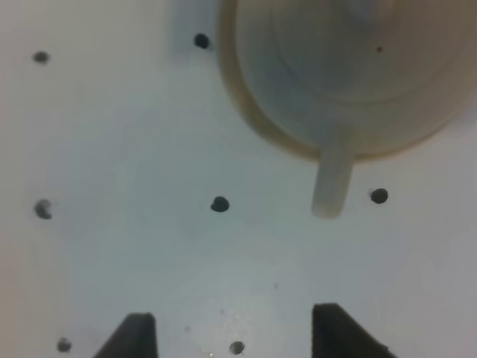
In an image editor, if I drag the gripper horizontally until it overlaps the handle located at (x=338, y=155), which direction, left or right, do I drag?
right
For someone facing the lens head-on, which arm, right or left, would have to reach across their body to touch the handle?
right
